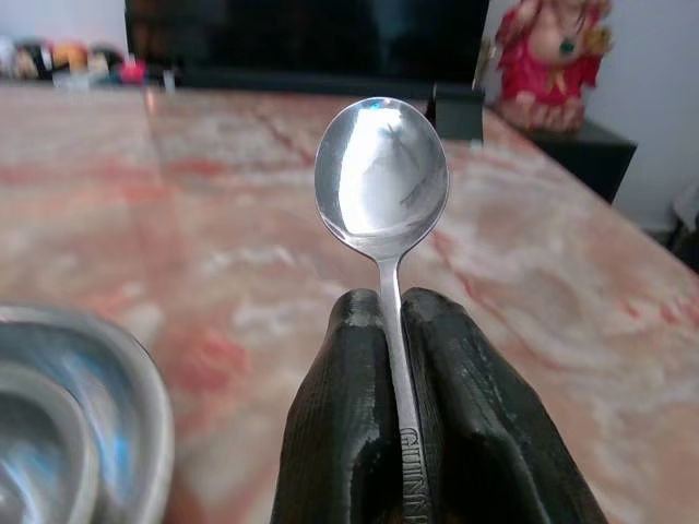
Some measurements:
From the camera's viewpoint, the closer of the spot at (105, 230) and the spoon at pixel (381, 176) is the spoon at pixel (381, 176).
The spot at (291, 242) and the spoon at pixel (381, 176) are 20.9 cm apart.
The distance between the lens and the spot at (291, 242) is 33.1 cm.
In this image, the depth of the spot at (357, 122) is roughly 13.4 cm.
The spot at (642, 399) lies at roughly 22.3 cm from the camera.
